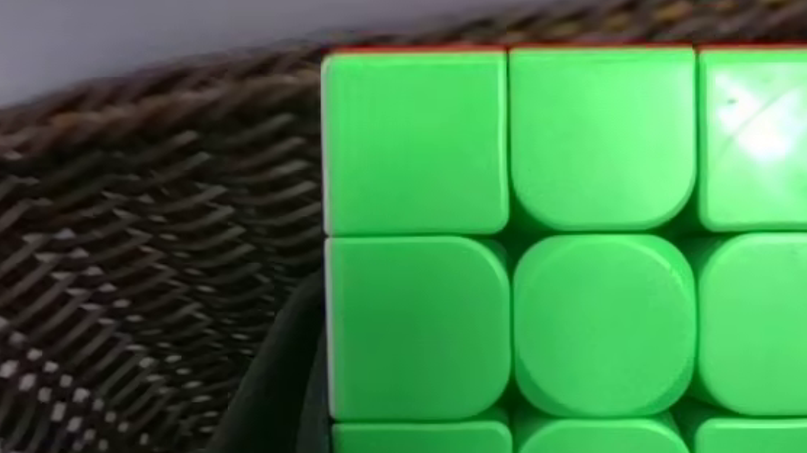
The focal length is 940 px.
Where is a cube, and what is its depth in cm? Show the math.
Pixel: (787, 98)
Edges: (788, 50), (788, 230)
Size in pixels = 230 - 50 = 180 px
True size: about 1.7 cm
Distance from the camera = focal length * true size / size in pixels = 940 * 1.7 / 180 = 8.9 cm
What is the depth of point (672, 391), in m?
0.090
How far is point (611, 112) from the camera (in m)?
0.089
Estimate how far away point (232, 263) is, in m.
0.219
